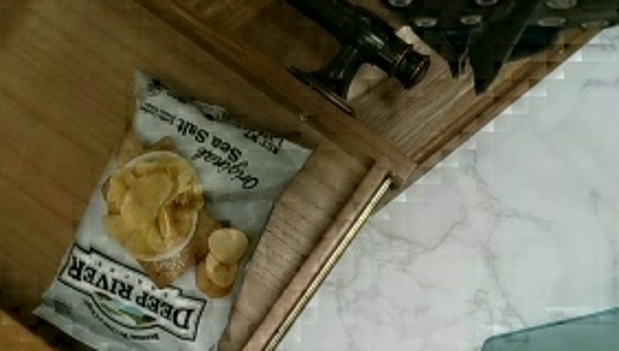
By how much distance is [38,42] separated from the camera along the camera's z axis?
48.4 cm

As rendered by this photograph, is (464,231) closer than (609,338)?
No

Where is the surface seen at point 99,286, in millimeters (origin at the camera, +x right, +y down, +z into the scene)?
(-133, 71, 437)

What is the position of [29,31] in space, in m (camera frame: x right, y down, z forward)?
(-0.195, -0.100, 0.485)

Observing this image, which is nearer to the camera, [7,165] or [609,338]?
[609,338]

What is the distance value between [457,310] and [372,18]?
0.699ft

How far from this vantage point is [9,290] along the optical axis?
1.545 ft

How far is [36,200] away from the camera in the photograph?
1.559 feet

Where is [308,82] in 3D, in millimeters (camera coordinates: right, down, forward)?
(-1, -53, 388)

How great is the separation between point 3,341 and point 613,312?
1.249 feet

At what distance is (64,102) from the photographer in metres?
0.479

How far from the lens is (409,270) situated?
48.1 cm

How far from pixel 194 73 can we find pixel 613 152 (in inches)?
11.71

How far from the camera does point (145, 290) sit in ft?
1.397

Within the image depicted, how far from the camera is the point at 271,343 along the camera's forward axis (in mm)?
399

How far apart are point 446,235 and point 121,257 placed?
222 millimetres

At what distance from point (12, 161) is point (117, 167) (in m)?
0.094

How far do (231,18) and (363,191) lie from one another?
0.618ft

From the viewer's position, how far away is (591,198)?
0.470 metres

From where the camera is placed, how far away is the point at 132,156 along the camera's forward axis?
1.420ft
